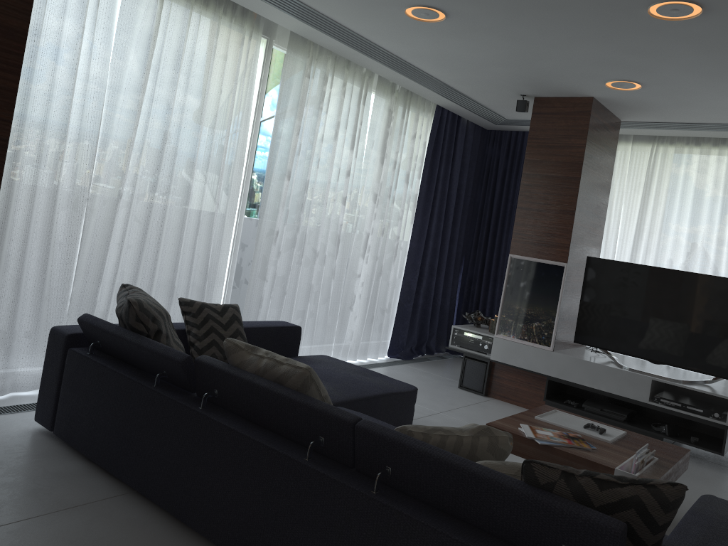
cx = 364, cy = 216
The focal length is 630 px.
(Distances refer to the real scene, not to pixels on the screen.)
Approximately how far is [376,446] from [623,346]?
348cm

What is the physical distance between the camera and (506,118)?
20.8 feet

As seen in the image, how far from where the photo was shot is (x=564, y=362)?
4.85 m

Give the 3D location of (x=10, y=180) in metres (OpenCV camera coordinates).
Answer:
(-1.83, -0.19, 3.25)

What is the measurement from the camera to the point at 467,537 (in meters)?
1.67

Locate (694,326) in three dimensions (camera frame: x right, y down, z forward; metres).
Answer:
(2.38, 0.79, 4.52)

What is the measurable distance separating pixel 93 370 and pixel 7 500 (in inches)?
23.6

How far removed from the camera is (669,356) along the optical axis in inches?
181

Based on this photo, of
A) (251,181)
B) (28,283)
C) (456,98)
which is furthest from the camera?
(456,98)

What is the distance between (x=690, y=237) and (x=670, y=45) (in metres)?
2.74

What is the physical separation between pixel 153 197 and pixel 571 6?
2.68 m

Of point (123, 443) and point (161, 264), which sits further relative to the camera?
point (161, 264)

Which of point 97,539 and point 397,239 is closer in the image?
point 97,539

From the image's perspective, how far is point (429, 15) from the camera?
380 centimetres

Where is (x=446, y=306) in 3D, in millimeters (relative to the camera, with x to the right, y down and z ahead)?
(904, 980, 6852)

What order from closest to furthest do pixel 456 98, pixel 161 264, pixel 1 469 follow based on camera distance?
pixel 1 469 → pixel 161 264 → pixel 456 98

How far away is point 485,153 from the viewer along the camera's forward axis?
710cm

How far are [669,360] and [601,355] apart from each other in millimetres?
632

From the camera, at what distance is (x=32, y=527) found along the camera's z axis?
2.18m

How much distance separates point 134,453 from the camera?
2533 mm

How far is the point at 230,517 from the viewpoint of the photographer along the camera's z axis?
2.17 meters

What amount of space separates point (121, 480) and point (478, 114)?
15.7ft

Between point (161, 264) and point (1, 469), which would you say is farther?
point (161, 264)
